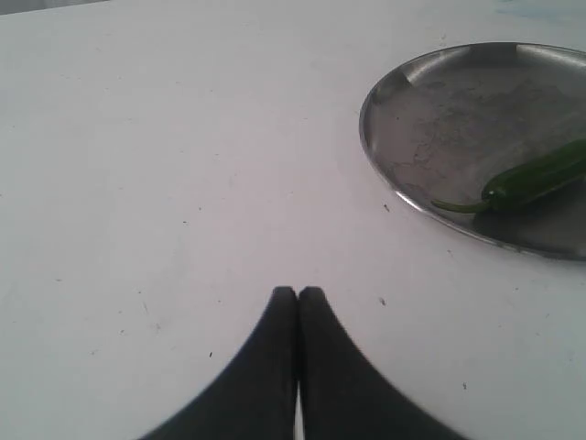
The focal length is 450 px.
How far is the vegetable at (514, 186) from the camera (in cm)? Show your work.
Physical size ~ 2.5 cm
Edges: (507, 169), (523, 206)
Size in the image = sqrt((523 - 507)**2 + (206 - 169)**2) = 40 px
Distance = focal length * physical size / size in the image = 450 * 2.5 / 40 = 28.1 cm
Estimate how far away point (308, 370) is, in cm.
7.9
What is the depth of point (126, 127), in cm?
39.8
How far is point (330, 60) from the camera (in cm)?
46.0
